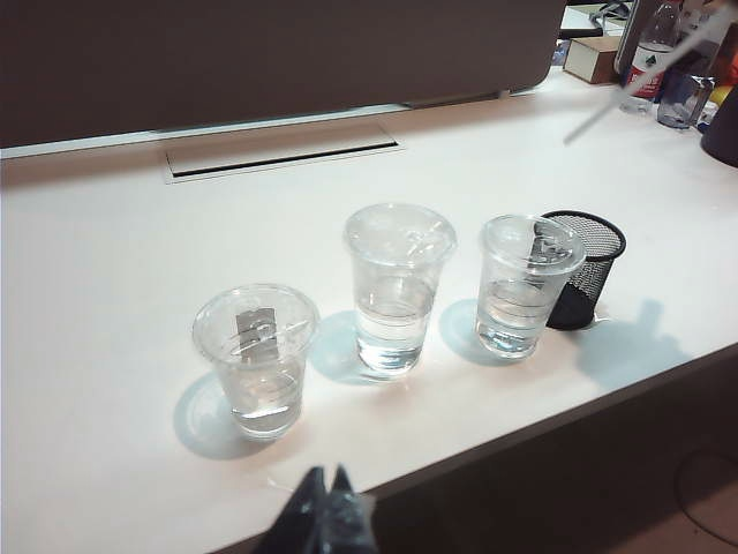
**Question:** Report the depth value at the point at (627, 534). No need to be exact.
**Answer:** 114 centimeters

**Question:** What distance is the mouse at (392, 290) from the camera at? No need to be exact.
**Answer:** I can't see the mouse here.

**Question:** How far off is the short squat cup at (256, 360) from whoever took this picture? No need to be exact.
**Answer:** 39 centimeters

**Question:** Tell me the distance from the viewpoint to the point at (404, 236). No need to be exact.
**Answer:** 44 centimeters

